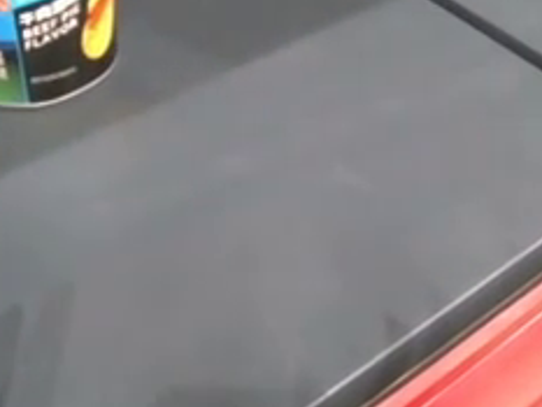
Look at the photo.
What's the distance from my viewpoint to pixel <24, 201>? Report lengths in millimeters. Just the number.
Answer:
229
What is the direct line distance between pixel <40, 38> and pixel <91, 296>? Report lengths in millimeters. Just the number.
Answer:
97
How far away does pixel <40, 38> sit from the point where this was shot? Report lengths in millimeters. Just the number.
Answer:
250
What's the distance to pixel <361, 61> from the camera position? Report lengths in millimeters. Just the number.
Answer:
295
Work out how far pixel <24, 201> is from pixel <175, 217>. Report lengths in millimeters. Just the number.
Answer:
47
